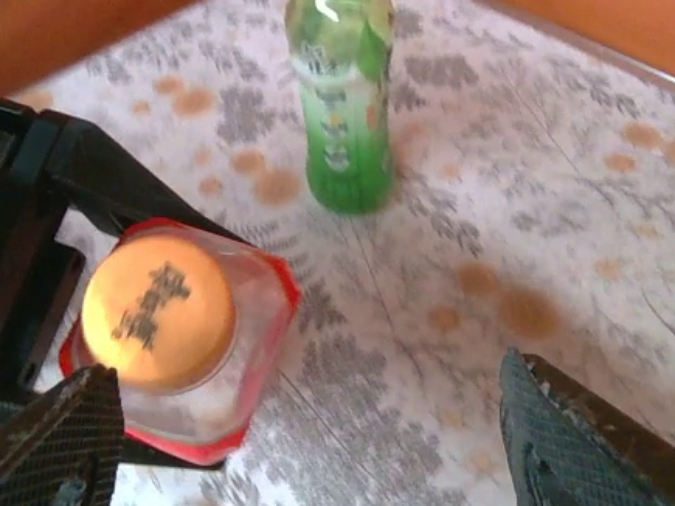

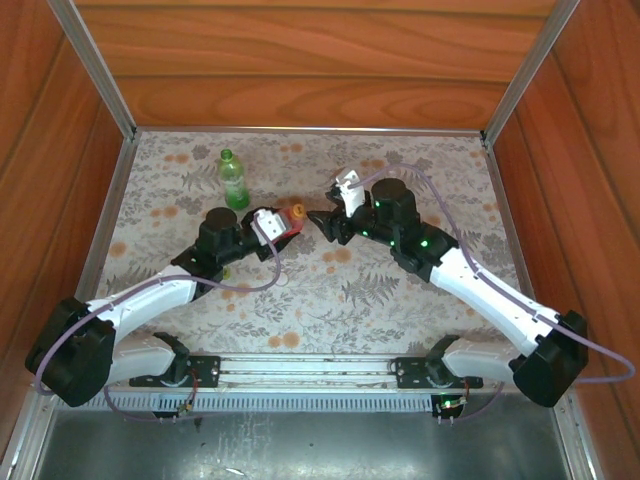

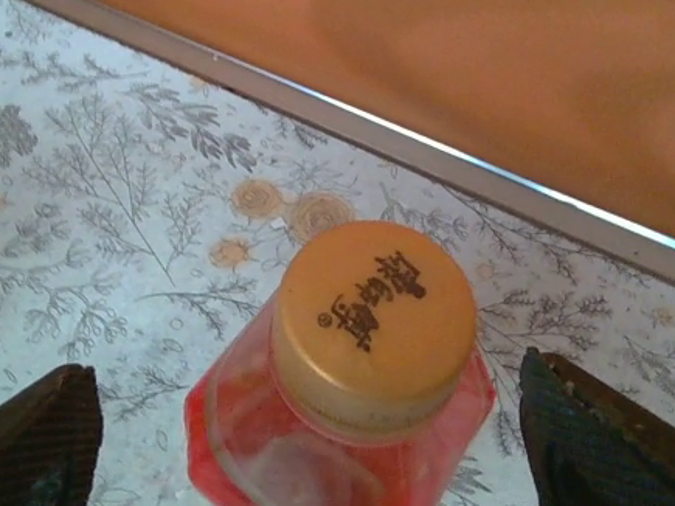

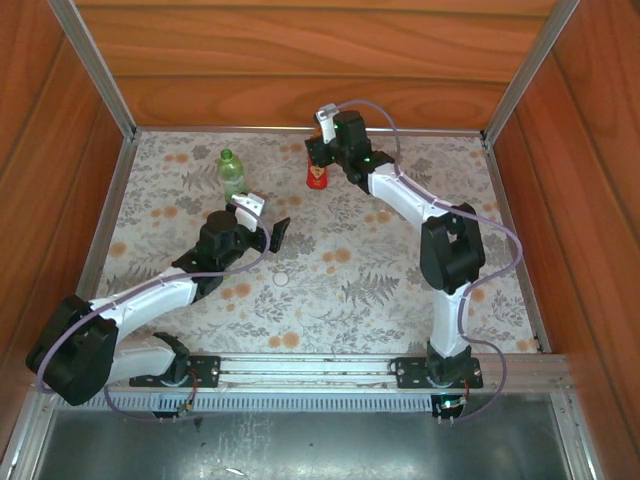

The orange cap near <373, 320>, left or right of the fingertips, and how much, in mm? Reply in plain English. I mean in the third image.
It comes to 9mm right.
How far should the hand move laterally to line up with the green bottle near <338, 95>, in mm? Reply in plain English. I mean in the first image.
Best guess: 23mm right.
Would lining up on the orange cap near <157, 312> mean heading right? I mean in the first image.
No.
